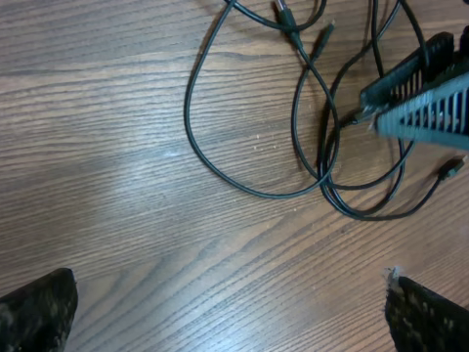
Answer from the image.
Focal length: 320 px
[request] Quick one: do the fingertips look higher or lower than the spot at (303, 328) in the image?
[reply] Higher.
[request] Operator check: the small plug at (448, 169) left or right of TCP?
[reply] Right.
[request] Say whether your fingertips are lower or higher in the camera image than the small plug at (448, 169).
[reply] Lower.
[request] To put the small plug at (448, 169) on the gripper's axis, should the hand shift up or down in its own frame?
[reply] Down.
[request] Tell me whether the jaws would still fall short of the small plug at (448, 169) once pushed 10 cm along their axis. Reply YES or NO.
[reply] YES.
